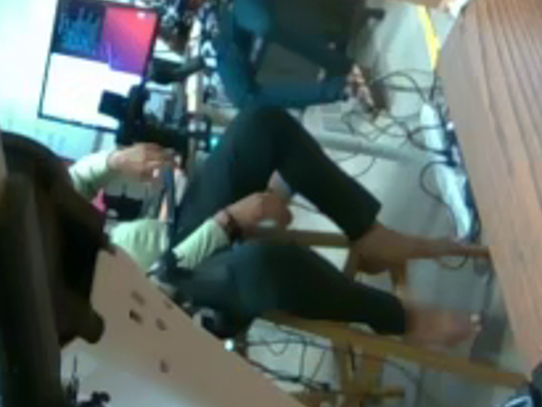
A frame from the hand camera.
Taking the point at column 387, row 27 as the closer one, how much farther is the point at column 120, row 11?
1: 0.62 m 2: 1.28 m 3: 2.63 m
1
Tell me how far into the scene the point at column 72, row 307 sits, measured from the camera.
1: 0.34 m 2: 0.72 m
1
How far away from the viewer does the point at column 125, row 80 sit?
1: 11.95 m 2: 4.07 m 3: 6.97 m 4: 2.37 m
2
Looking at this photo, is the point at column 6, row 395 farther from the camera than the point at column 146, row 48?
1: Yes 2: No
2
